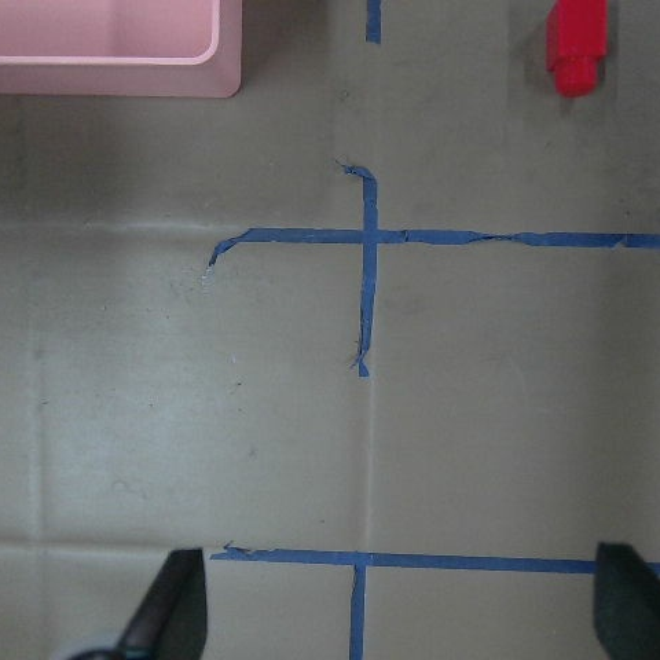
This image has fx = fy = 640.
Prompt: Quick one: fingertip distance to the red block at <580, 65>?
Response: 37.2 cm

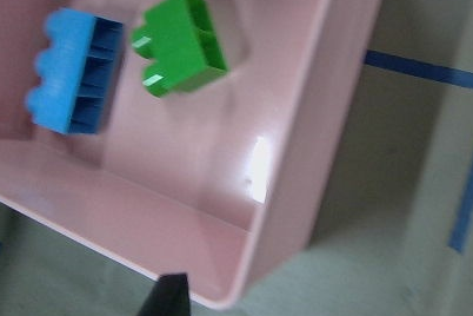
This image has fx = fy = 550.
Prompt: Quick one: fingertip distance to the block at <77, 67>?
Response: 33.3 cm

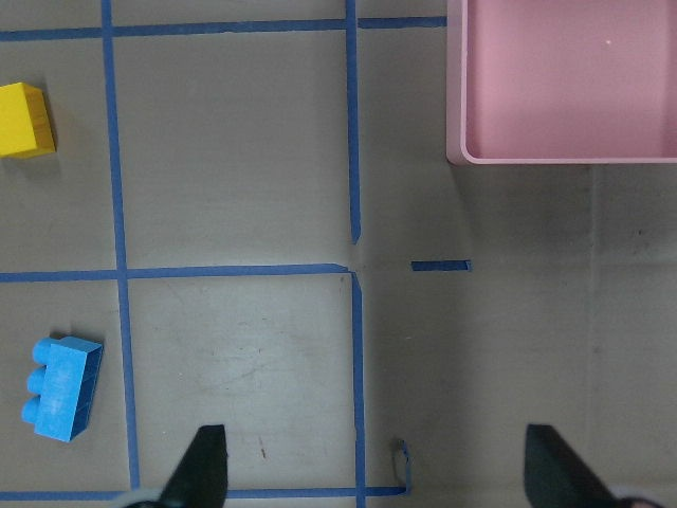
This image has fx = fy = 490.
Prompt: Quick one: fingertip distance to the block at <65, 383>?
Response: 43.4 cm

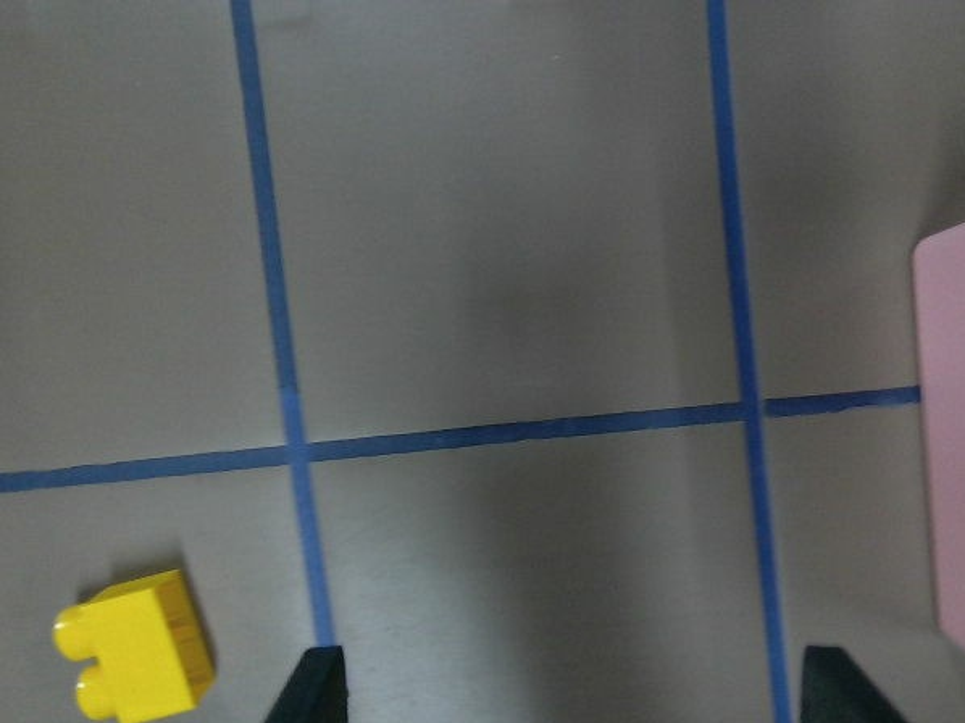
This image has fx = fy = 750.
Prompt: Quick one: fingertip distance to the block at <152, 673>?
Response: 28.5 cm

